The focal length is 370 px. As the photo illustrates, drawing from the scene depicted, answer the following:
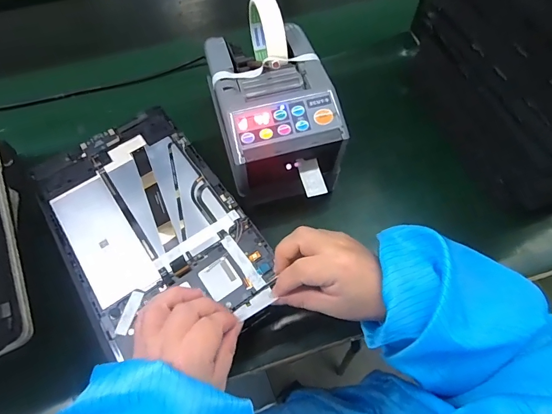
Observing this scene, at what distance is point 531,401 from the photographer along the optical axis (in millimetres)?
239

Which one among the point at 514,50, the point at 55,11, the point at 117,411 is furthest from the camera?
the point at 55,11

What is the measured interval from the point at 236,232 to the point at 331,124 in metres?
0.131

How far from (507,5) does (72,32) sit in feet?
2.877

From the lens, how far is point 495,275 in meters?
0.317

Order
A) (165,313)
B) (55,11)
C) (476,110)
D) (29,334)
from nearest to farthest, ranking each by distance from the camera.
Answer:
1. (165,313)
2. (29,334)
3. (476,110)
4. (55,11)

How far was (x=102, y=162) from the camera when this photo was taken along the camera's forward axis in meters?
0.378

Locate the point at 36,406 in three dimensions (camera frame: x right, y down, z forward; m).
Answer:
(-0.230, 0.192, 0.357)

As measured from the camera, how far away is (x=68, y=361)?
0.385 meters

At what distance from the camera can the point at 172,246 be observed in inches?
13.21

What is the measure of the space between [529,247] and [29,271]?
0.541m

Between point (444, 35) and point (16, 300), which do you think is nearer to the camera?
point (16, 300)

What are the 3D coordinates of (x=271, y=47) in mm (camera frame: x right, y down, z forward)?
(-5, -160, 372)

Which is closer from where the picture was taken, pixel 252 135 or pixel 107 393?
pixel 107 393

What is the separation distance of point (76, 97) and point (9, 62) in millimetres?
369

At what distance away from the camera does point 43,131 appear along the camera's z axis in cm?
50.3

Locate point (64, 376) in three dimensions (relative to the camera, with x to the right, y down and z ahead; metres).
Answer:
(-0.215, 0.173, 0.378)

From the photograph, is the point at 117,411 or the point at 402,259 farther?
the point at 402,259

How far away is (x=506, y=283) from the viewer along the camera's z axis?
0.309 metres

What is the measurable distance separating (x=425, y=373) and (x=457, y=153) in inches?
11.92

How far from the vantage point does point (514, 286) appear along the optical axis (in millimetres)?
306

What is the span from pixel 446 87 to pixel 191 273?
0.380 m

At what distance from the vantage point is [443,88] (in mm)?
471
